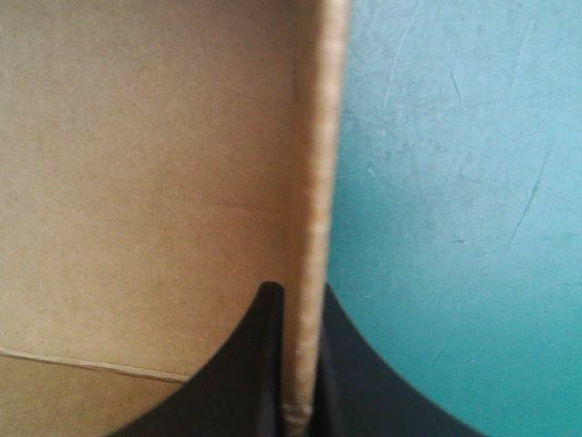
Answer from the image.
* **the teal-green cover at (454, 182) / point (569, 55) distance:** 6.5 cm
* **point (520, 308) z distance from camera:** 19.6 cm
* **point-to-point distance point (33, 316)–point (23, 96):** 9.3 cm
